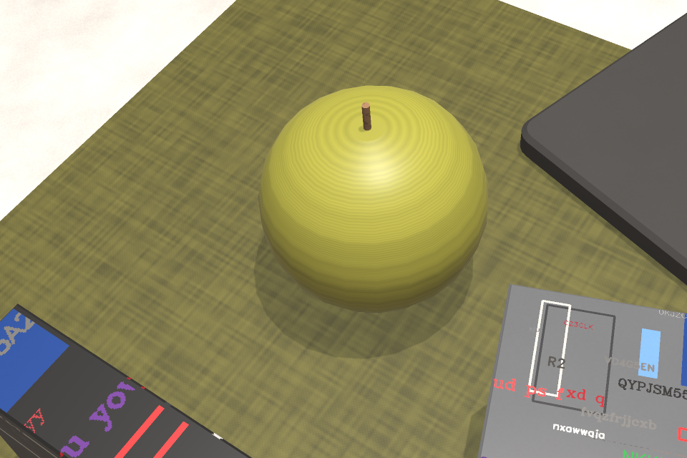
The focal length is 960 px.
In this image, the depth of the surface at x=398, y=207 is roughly 29 centimetres.
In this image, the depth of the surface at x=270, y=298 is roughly 35 centimetres.
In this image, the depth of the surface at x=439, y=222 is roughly 30 centimetres.
